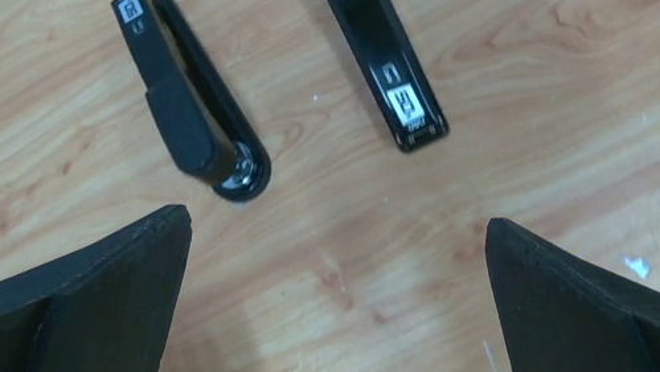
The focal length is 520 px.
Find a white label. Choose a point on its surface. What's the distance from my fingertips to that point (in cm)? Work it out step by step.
Where the fingertips would meet: pixel (334, 224), depth ≈ 14.9 cm
White label: pixel (404, 101), depth ≈ 27.9 cm
Forward = object depth - fingertip depth = 27.9 - 14.9 = 13.0 cm
Right of the fingertips ≈ 3.7 cm
Down from the fingertips ≈ -5.0 cm
Straight-line distance = √(forward² + right² + down²) = √(13.0² + 3.7² + (-5.0)²) = 14.4 cm
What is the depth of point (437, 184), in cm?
30.6
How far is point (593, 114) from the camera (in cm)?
29.1
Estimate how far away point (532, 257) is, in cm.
11.4
